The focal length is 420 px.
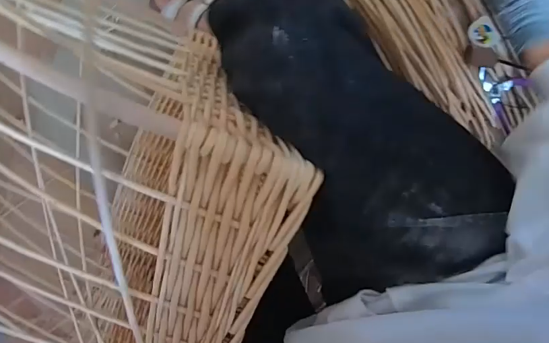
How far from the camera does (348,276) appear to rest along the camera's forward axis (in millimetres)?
383

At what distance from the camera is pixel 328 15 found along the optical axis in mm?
325

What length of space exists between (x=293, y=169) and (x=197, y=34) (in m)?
0.381

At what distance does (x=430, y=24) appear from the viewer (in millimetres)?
634

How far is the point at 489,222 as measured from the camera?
34.2cm

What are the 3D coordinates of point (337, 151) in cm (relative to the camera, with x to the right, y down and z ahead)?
(4.9, -1.6, 31.9)

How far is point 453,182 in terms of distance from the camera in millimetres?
341

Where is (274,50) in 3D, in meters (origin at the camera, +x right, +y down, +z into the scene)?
(-0.002, -0.093, 0.317)

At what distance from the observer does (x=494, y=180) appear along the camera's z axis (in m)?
0.363

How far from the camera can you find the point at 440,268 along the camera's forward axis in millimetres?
351

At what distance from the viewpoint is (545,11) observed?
12.27 inches

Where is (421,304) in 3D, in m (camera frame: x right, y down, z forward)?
(0.127, 0.128, 0.354)

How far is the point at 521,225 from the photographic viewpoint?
33.0cm
